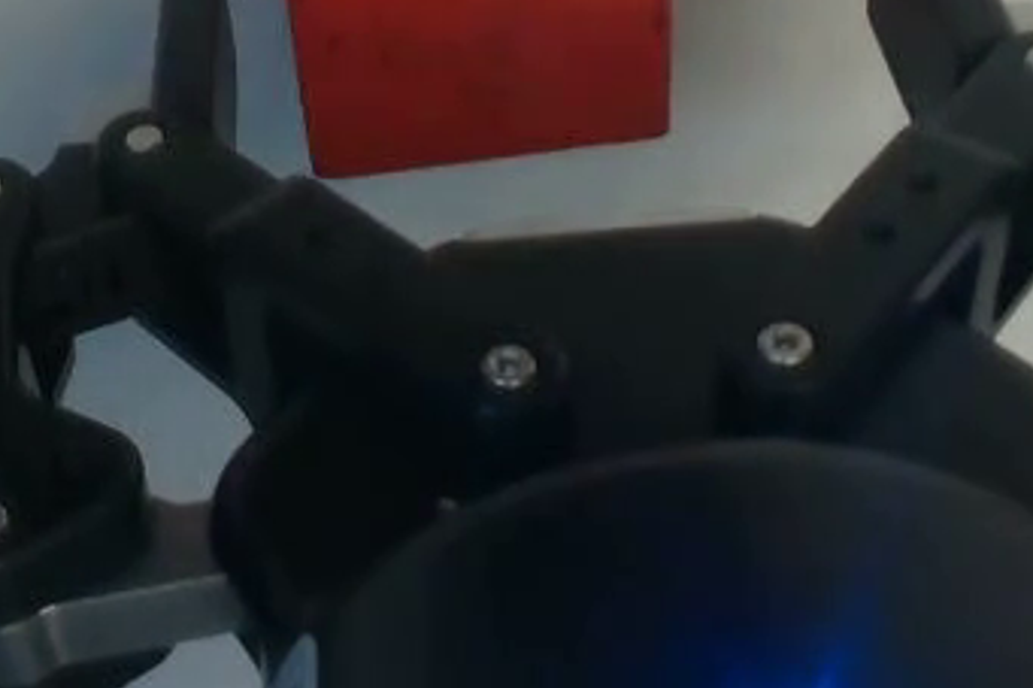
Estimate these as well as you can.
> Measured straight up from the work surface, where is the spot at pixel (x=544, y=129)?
Roughly 4.9 cm
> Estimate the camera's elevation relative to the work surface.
Roughly 24.7 cm
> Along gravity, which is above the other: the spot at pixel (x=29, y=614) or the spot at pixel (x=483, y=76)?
The spot at pixel (x=29, y=614)
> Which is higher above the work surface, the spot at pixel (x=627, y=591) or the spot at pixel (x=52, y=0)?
The spot at pixel (x=627, y=591)
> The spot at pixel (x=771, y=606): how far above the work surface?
Roughly 17.7 cm
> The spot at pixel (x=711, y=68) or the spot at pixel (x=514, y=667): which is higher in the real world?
The spot at pixel (x=514, y=667)
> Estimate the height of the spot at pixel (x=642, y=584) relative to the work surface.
Roughly 17.4 cm
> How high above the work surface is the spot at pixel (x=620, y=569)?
Roughly 17.2 cm
